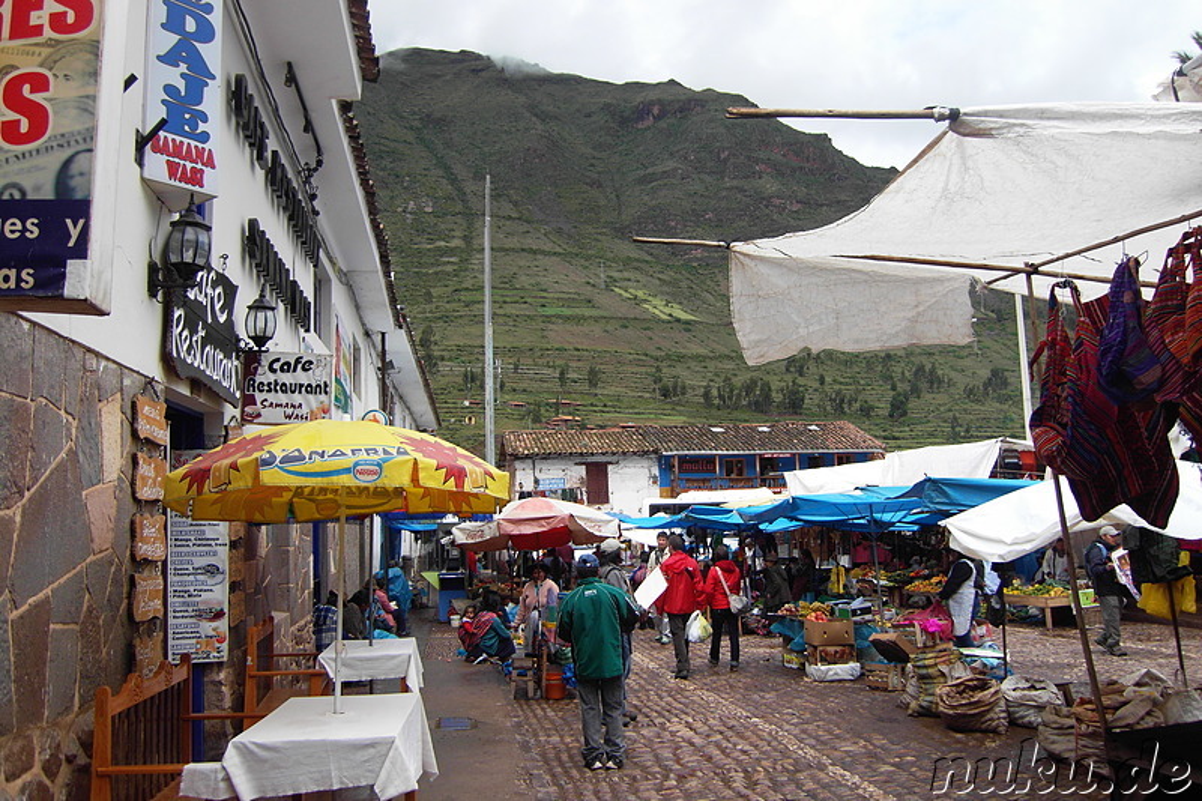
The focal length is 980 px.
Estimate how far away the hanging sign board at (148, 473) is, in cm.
558.0
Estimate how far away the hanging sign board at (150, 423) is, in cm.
557.0
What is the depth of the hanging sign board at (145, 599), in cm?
554.1
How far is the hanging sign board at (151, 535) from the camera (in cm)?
562.5
